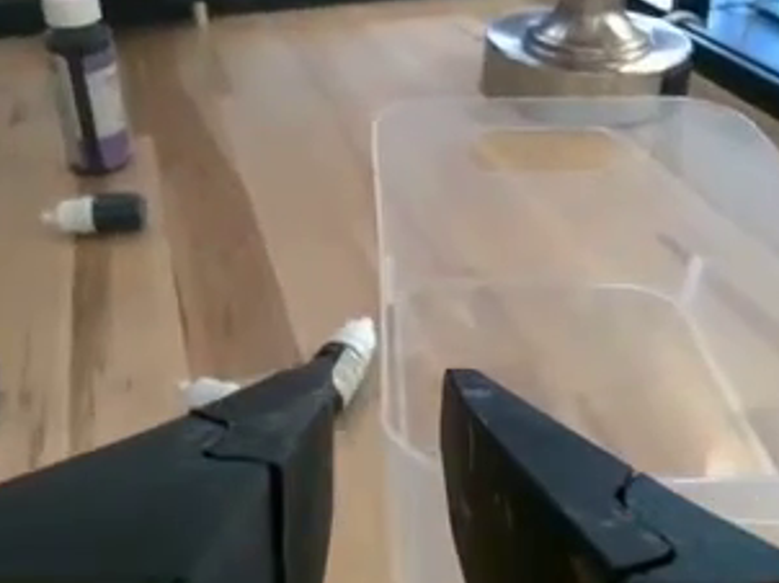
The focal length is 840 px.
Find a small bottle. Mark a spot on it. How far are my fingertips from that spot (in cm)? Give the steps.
Where the fingertips would meet: at (401, 403), depth ~ 10.9 cm
Small bottle: at (81, 37), depth ~ 41.1 cm
Ahead = object depth - fingertip depth = 41.1 - 10.9 = 30.2 cm
Right of the fingertips ~ -12.8 cm
Down from the fingertips ~ -12.8 cm
Total distance = sqrt(ahead**2 + right**2 + down**2) = sqrt(30.2**2 + (-12.8)**2 + (-12.8)**2) = 35.2 cm
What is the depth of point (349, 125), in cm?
49.8
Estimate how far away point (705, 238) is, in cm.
37.2
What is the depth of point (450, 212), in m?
0.406
